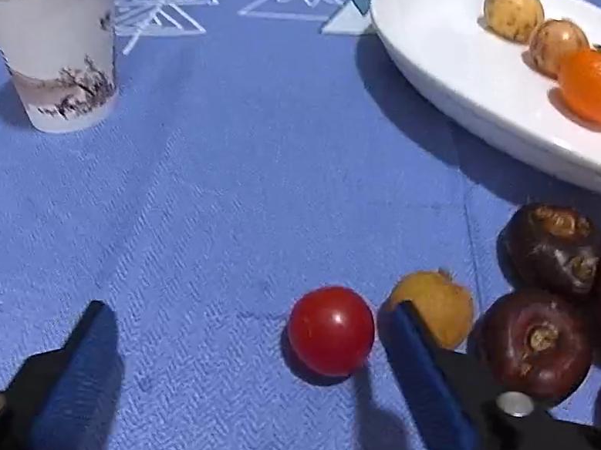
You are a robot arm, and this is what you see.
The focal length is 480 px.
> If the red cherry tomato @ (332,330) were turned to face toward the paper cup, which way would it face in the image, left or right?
left
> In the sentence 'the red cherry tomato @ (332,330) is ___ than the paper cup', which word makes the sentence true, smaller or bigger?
smaller
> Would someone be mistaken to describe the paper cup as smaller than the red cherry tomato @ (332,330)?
yes
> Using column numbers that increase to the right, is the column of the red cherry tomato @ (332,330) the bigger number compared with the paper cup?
yes
